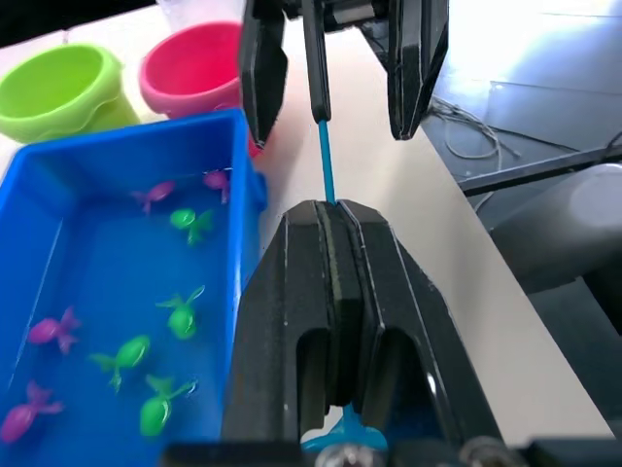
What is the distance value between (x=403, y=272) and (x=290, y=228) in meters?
0.022

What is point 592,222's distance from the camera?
0.353 metres

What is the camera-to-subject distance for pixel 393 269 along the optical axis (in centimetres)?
6.5

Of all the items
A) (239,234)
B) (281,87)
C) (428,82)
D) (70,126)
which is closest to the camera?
(428,82)

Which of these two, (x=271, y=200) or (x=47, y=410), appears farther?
(x=271, y=200)

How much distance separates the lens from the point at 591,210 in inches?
14.00

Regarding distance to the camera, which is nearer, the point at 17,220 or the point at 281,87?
the point at 281,87

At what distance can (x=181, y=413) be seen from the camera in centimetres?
24.2

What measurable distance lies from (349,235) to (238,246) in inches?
6.65

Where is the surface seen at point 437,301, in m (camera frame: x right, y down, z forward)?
(0.021, 0.011, 0.063)

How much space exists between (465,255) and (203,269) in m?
0.206

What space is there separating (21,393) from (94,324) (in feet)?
0.197

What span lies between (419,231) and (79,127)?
12.08 inches

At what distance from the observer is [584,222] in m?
0.356

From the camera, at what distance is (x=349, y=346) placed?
0.063 m

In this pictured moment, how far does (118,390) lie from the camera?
0.856ft

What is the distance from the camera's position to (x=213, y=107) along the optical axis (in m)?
0.314

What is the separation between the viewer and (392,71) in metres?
0.143

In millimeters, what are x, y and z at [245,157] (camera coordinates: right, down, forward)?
(-46, -54, 278)

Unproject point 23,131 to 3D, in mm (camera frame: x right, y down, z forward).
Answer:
(-239, -84, 319)

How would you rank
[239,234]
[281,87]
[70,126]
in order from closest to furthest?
[281,87]
[239,234]
[70,126]

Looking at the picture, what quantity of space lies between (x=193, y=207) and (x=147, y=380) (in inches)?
5.83
